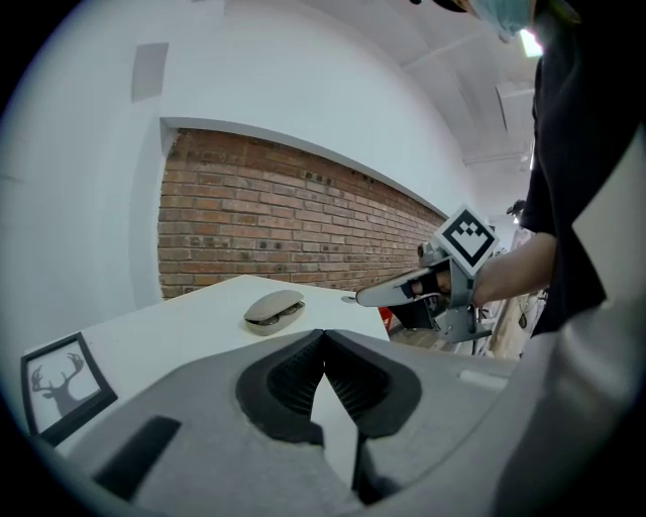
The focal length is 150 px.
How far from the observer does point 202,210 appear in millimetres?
572

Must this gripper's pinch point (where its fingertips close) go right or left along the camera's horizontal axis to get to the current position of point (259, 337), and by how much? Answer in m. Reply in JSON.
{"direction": "left", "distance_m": 0.137}

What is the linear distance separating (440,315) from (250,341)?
321 millimetres

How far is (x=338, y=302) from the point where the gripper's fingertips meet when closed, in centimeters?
41.3

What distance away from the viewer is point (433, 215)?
164.4 cm

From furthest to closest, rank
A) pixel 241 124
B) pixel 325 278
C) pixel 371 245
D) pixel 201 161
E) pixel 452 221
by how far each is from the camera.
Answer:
pixel 371 245, pixel 325 278, pixel 201 161, pixel 241 124, pixel 452 221

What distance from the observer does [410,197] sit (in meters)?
1.322

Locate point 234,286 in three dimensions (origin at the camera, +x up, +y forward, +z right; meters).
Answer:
(-0.113, 0.534, -0.339)

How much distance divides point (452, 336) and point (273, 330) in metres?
0.320

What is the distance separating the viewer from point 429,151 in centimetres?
122.6

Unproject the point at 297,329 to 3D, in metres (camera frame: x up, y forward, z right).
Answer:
(-0.167, 0.327, -0.058)

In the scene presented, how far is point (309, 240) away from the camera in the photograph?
864 mm

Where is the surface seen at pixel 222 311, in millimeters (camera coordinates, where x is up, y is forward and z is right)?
(-145, 348, -265)

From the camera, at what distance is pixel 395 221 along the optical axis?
1.237 meters

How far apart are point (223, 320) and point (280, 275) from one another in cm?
49.5

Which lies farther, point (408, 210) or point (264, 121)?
point (408, 210)

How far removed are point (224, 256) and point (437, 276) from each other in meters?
0.780

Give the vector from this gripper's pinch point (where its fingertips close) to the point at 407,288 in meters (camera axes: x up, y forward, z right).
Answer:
(0.017, 0.050, 0.089)

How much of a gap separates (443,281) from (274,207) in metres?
0.760

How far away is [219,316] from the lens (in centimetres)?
32.2

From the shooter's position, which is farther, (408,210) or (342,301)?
(408,210)

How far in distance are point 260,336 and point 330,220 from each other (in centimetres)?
76.3

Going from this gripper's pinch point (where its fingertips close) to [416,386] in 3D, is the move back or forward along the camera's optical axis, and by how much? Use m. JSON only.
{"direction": "back", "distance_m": 0.068}

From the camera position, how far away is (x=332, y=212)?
3.000 ft

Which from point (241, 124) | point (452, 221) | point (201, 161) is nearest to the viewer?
point (452, 221)

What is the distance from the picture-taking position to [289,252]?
813mm

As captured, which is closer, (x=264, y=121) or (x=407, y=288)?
(x=407, y=288)
